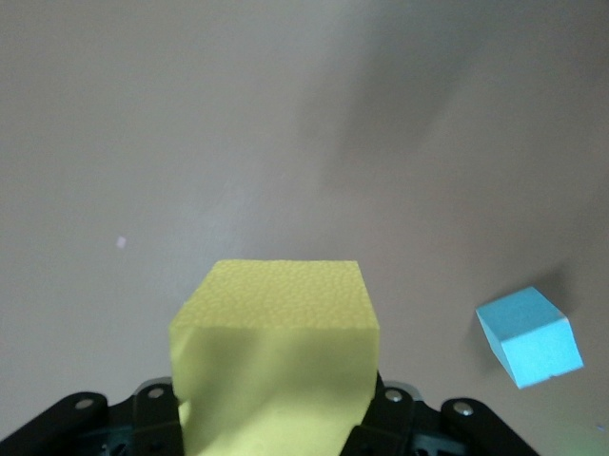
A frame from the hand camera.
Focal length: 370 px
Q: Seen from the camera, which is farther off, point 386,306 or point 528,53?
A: Point 386,306 is the farther one.
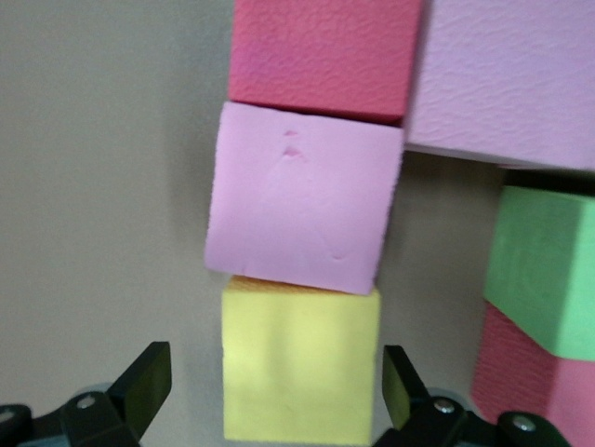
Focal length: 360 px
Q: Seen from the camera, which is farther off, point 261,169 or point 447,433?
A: Point 261,169 is the farther one.
